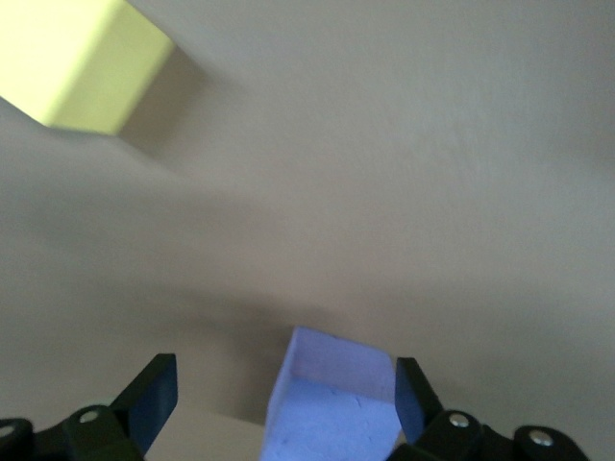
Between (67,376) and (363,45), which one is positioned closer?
(363,45)

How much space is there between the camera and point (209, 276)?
0.752ft

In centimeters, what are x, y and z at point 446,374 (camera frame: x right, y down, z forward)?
(8.8, 9.1, 24.1)

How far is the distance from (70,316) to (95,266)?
0.04 meters

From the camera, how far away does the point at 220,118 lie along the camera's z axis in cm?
21.2

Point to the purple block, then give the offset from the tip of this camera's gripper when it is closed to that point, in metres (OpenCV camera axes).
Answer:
[332,404], offset (0.021, 0.021, 0.018)

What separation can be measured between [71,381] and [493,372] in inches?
10.88

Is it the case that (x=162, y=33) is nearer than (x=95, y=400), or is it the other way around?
(x=162, y=33)

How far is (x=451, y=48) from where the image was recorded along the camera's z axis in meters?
0.20

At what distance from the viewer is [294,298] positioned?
232mm

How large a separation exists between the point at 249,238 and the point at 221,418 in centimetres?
12.4

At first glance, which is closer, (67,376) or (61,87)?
(61,87)

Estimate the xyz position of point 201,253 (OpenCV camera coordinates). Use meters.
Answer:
(-0.066, 0.011, 0.227)

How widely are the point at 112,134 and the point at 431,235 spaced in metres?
0.20

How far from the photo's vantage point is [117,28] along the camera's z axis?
157mm

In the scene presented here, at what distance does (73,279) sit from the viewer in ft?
0.75

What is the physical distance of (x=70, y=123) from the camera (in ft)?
0.56

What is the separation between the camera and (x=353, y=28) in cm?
20.3
